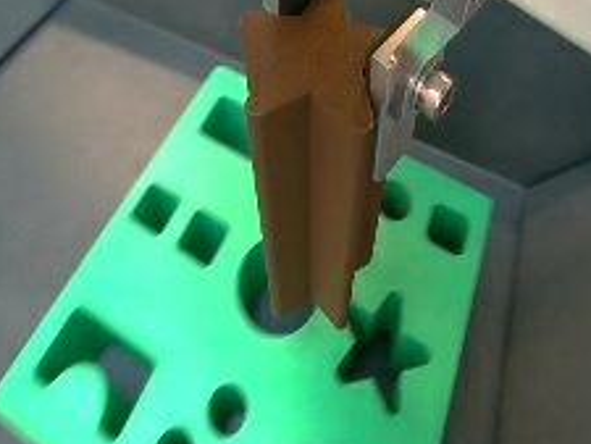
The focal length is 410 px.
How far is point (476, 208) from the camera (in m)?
0.287
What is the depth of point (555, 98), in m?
0.304
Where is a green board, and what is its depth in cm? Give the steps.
Position in the image: (153, 382)
Opposite edges: (88, 255), (442, 429)
Span in the image = √((442 - 88)² + (429 - 255)²) = 394 px
Actual span ≈ 22.9 cm
Distance = focal length × actual span / span in the image = 410 × 22.9 / 394 = 23.8 cm
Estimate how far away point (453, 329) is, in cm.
24.8
